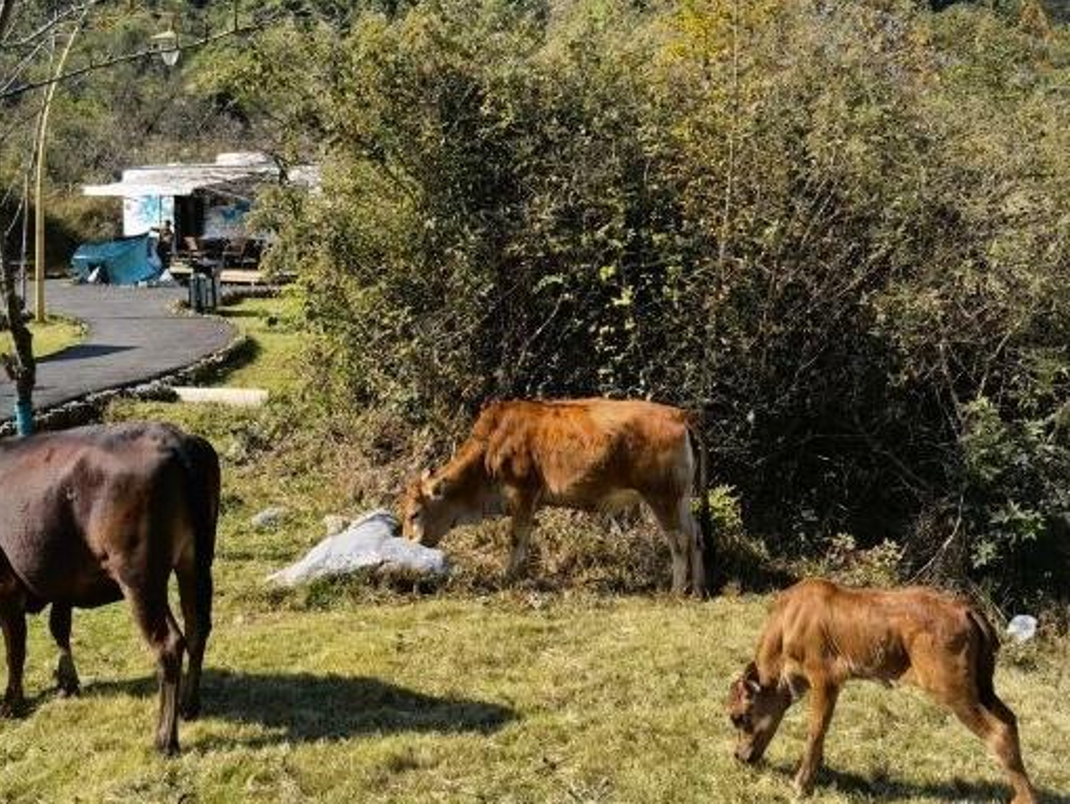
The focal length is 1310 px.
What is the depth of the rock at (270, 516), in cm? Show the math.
Opposite edges: (249, 523), (286, 510)
Physical span: about 34.5 cm
Apparent span = sqrt((286 - 249)^2 + (523 - 510)^2) = 39 px
Depth = focal length * physical span / apparent span = 1310 * 34.5 / 39 = 1158.8 cm
